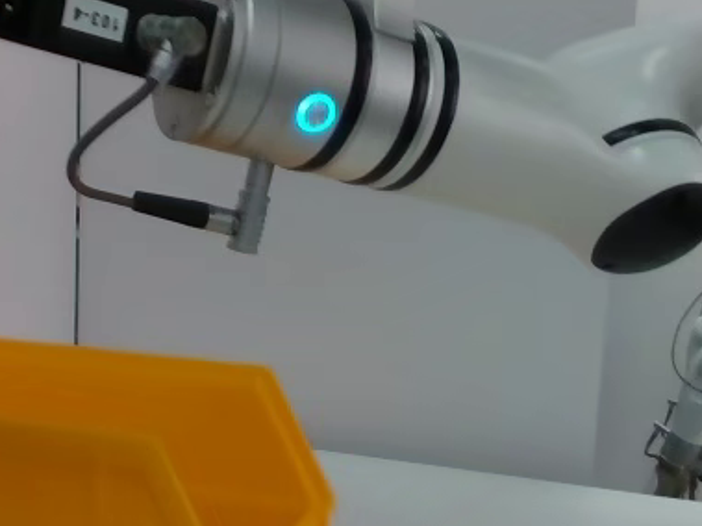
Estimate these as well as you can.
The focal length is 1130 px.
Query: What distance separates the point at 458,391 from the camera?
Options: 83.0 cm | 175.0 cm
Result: 83.0 cm
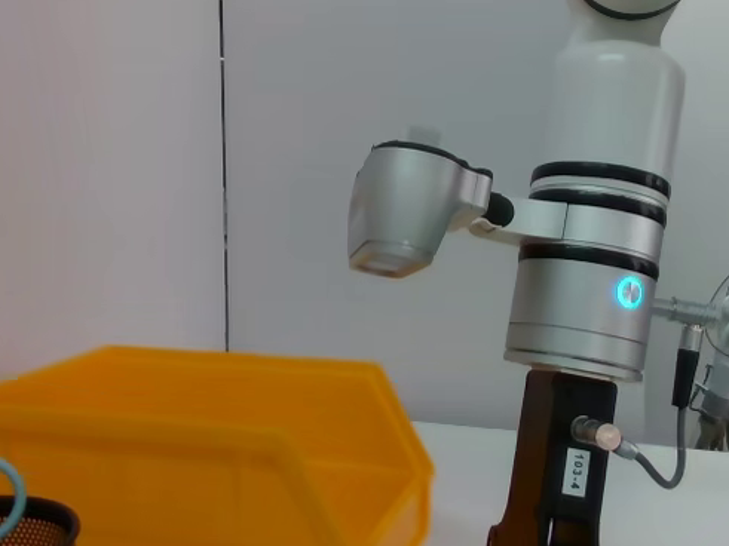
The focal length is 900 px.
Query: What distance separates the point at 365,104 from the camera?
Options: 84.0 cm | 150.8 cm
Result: 84.0 cm
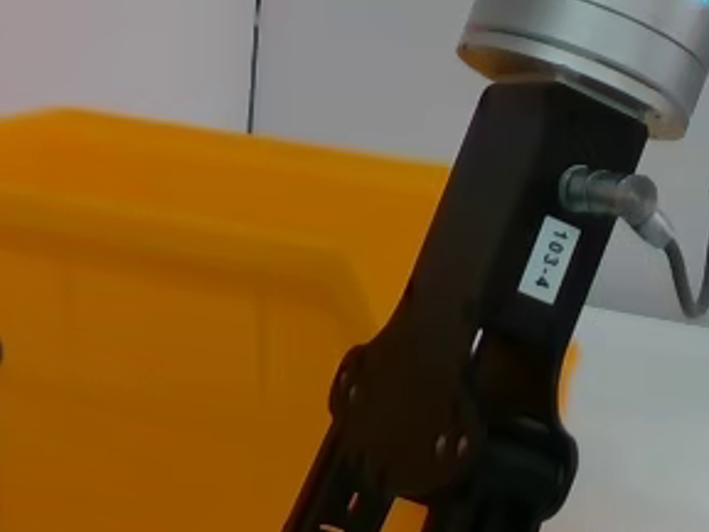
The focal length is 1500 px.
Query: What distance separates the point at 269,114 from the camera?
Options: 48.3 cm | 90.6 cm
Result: 90.6 cm
